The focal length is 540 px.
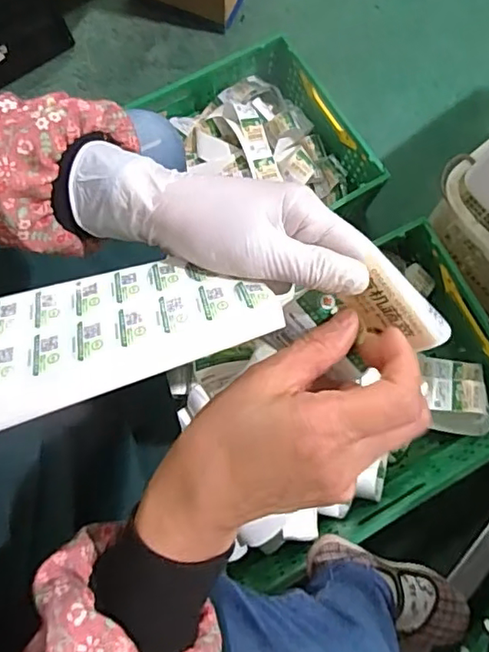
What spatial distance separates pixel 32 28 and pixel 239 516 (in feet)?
3.611

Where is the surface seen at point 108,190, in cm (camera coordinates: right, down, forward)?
(-7.2, -7.4, 27.8)

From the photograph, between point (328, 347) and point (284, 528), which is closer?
point (328, 347)

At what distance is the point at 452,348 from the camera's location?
3.716 feet

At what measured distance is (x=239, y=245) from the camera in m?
0.263

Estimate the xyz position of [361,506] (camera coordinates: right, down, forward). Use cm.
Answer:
(19.9, 27.6, 103.0)

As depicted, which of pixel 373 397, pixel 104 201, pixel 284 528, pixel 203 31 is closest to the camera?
pixel 373 397

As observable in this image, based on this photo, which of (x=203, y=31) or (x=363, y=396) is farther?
(x=203, y=31)

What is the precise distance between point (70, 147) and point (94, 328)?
99 millimetres

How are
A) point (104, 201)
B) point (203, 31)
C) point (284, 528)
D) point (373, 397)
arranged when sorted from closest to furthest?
point (373, 397) < point (104, 201) < point (284, 528) < point (203, 31)

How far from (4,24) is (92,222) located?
37.77 inches

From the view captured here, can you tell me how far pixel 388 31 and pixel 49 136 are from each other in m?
1.225

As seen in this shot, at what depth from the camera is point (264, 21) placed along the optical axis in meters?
1.227

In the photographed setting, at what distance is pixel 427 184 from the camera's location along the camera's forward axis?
1.357 m

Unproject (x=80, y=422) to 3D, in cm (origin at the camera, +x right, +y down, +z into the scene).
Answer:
(-14.2, 7.2, 51.5)

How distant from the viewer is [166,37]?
1.259 metres

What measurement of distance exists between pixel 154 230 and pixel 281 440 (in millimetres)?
118

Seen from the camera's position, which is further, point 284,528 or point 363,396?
point 284,528

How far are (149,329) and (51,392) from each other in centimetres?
4.8

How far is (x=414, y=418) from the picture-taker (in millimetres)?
251

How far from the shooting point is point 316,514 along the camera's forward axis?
104.0 cm

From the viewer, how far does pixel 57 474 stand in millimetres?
485

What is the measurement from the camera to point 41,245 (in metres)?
0.302
